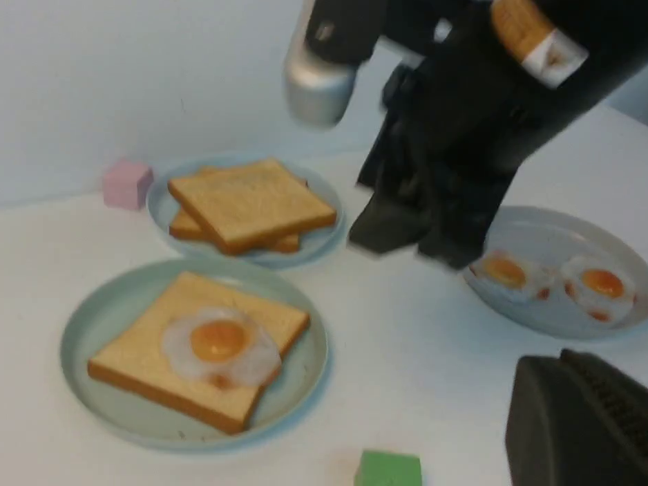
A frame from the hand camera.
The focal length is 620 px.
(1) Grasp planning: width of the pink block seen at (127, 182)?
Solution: 1.7 inches
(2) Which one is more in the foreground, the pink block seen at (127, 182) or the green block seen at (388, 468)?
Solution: The green block
